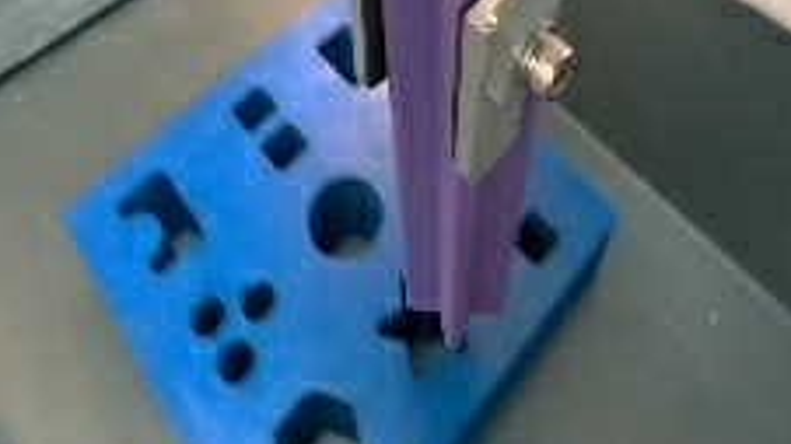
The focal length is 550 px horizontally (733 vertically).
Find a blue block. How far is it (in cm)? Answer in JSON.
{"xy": [246, 256], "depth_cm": 29.7}
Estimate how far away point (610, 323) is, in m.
0.327
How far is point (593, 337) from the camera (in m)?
0.323
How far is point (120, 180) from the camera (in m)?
0.323
